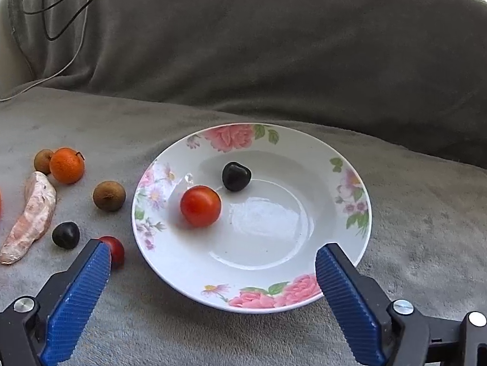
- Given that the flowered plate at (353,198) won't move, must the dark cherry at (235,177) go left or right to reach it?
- right
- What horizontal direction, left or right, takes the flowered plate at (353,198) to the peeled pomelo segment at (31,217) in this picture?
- left
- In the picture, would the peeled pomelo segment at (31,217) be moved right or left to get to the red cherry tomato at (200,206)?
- right
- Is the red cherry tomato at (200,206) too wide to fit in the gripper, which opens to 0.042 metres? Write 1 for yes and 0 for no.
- 0
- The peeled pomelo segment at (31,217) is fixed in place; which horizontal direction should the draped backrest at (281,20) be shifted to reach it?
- left
